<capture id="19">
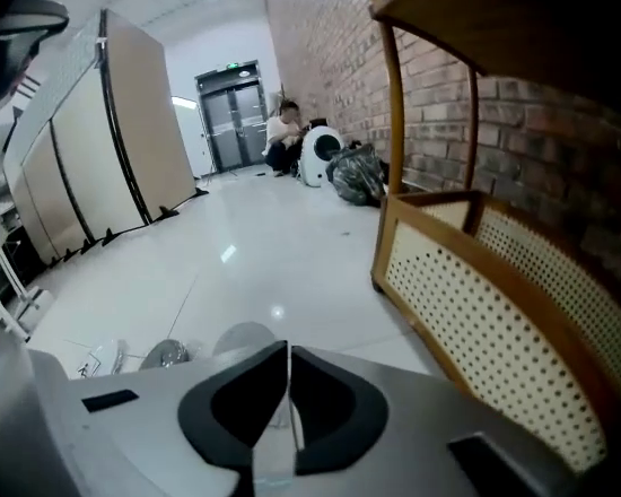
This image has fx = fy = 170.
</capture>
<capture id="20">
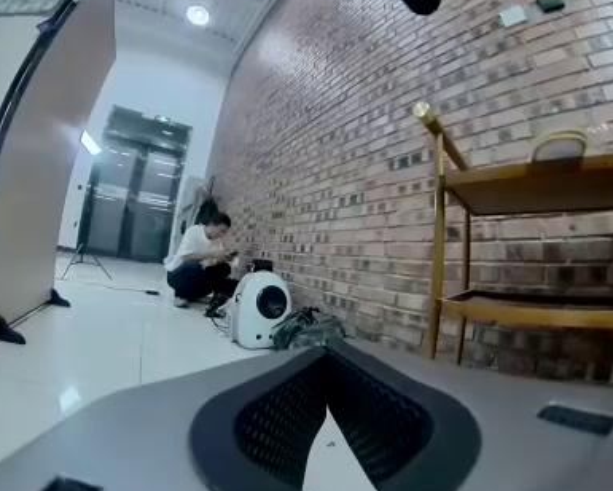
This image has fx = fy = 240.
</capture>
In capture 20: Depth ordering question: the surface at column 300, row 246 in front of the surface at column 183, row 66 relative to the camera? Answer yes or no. yes
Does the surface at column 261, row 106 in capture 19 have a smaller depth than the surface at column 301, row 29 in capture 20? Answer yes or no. no
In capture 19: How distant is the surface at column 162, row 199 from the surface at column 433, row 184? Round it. about 166cm
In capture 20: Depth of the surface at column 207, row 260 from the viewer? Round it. about 187cm
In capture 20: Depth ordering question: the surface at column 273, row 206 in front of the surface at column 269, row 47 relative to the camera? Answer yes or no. yes
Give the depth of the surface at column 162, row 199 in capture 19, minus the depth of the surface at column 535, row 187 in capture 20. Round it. 73cm
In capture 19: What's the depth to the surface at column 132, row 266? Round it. about 48cm
